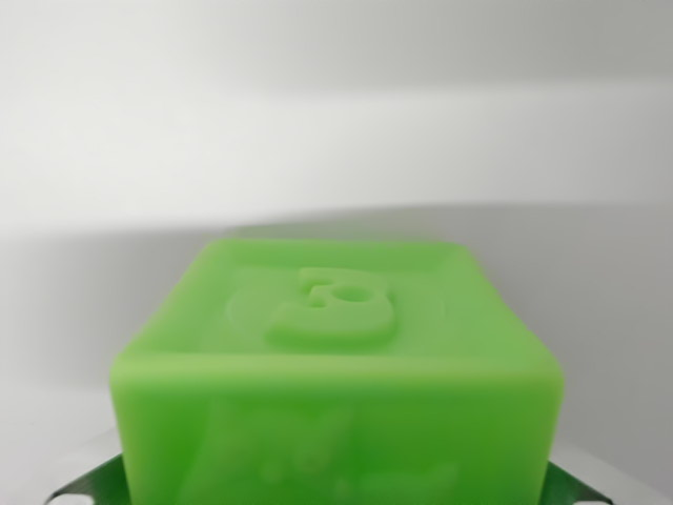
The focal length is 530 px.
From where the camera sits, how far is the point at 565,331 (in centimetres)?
12.3

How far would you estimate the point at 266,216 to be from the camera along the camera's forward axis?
11.5 cm

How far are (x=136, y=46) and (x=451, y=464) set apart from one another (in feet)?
0.310

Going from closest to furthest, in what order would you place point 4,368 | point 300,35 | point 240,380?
point 240,380
point 300,35
point 4,368

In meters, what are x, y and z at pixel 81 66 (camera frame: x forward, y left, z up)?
(0.106, 0.052, 0.037)

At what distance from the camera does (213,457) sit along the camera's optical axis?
0.240 feet

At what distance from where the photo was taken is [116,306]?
12.1 centimetres

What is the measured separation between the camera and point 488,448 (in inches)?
2.93

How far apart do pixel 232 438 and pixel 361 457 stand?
0.058ft

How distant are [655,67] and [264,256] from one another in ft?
0.281

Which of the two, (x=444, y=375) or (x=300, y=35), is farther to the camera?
(x=300, y=35)

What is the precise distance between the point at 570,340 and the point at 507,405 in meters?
0.060

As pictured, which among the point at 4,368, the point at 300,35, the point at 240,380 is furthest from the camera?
the point at 4,368

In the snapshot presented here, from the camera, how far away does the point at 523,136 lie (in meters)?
0.110

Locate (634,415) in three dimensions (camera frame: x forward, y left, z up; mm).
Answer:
(130, -70, -39)

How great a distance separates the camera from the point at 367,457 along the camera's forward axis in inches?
2.90

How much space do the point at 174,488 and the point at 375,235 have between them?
0.063 m

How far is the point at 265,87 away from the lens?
10.7 cm

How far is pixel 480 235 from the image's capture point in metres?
0.116

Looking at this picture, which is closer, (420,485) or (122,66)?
(420,485)

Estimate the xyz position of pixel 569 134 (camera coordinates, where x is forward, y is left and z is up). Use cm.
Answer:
(11.0, -4.6, 2.5)

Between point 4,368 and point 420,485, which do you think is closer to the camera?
point 420,485
